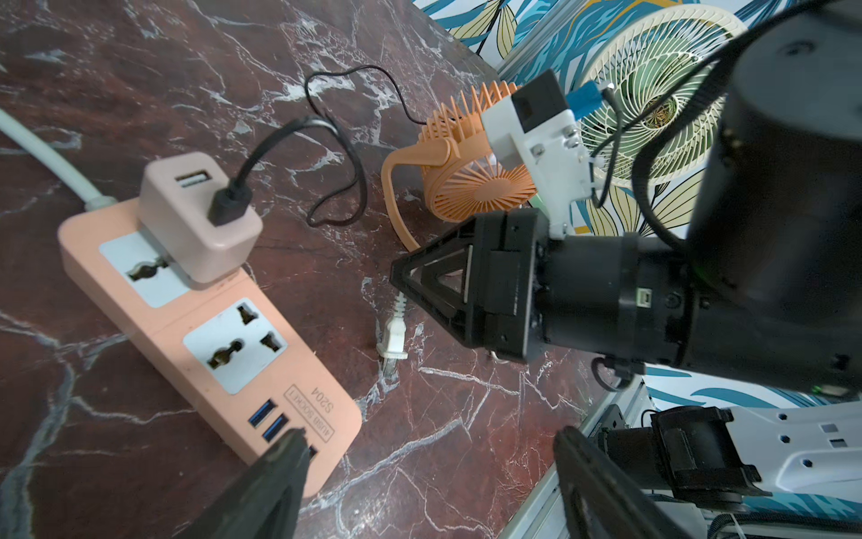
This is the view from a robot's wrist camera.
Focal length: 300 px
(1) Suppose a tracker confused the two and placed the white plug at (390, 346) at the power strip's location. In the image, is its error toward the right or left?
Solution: Left
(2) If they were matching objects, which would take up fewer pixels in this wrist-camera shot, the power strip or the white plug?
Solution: The white plug
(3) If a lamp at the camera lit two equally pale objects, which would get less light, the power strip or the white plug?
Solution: The white plug
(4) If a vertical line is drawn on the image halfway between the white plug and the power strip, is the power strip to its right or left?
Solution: Left
